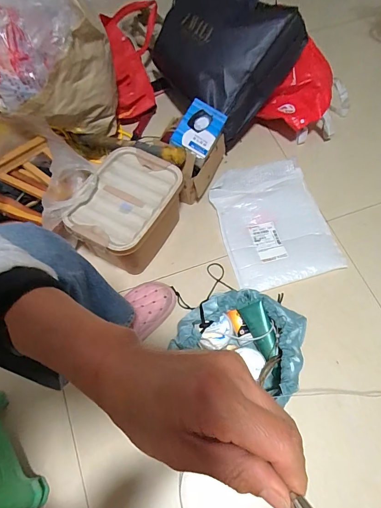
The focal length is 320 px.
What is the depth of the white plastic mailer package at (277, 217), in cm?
89.0
